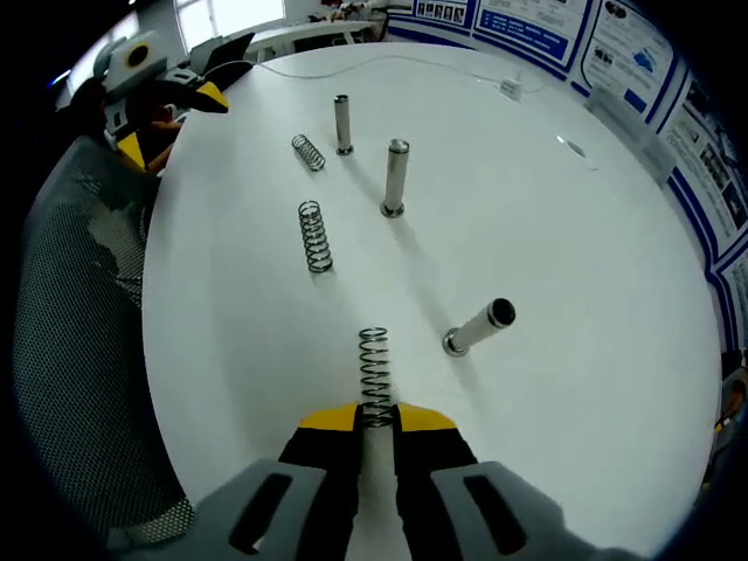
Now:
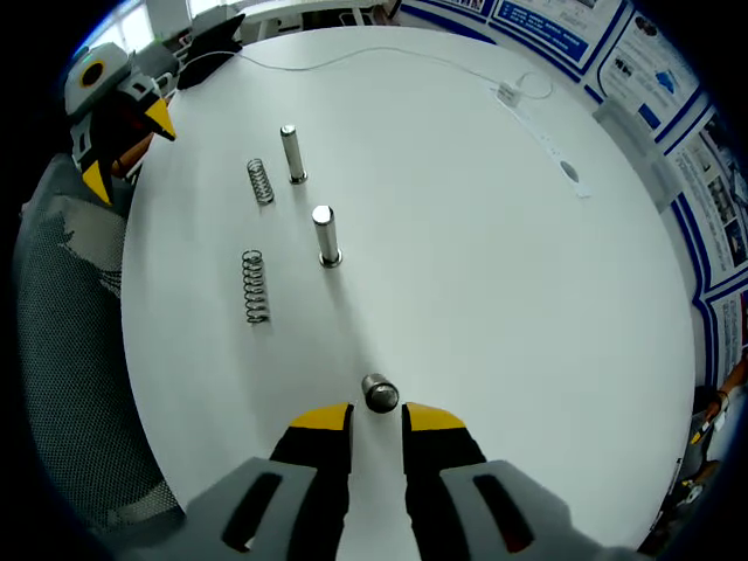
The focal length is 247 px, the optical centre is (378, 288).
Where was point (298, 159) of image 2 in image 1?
[347, 129]
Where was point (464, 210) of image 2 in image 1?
[500, 175]
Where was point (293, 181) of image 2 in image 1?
[341, 153]
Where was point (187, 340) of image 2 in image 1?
[227, 305]
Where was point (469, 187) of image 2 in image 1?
[498, 158]
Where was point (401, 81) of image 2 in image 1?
[415, 81]
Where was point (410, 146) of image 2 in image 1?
[440, 128]
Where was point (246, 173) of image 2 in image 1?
[290, 148]
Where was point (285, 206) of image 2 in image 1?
[335, 173]
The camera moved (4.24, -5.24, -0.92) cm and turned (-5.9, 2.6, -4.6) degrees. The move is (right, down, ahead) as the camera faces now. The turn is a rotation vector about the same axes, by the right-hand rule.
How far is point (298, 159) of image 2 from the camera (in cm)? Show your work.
Same point in image 1: (347, 129)
Lens distortion: too large to triangulate
Depth by eye: about 17.2 cm
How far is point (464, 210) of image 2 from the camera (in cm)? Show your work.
Same point in image 1: (500, 175)
Lens distortion: too large to triangulate
Depth by eye: about 20.6 cm
